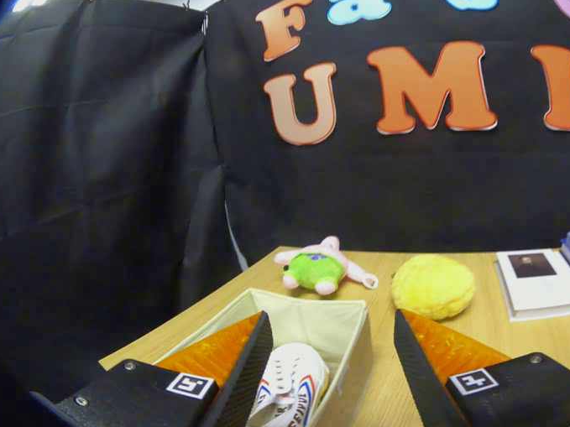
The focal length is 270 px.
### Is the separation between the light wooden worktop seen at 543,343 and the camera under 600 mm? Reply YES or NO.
YES

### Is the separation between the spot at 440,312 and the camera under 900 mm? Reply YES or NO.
YES

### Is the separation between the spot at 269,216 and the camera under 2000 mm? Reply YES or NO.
YES

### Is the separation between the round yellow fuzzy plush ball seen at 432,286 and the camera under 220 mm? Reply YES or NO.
NO

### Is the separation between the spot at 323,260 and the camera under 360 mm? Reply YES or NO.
NO

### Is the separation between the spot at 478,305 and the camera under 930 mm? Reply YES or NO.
YES

